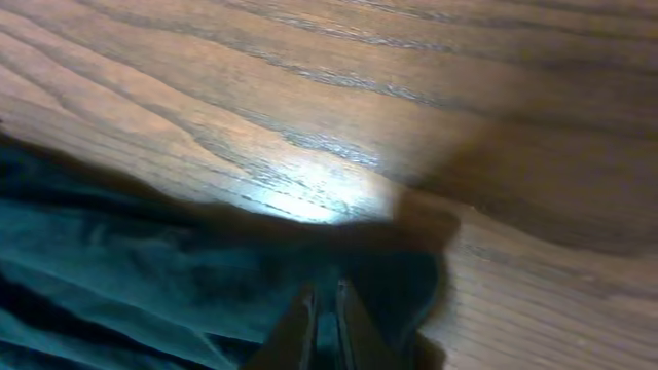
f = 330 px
(1) Where along the depth axis is the point at x=225, y=294, counting from the camera (mm)? Leave out the unit.
Solution: 152
(2) Where along the depth axis is the point at x=465, y=205, counting from the camera (mm)? Leave out the unit.
Solution: 119
(3) Where along the depth axis is the point at x=277, y=71, counting from the camera (mm)? Leave out the unit.
Solution: 132
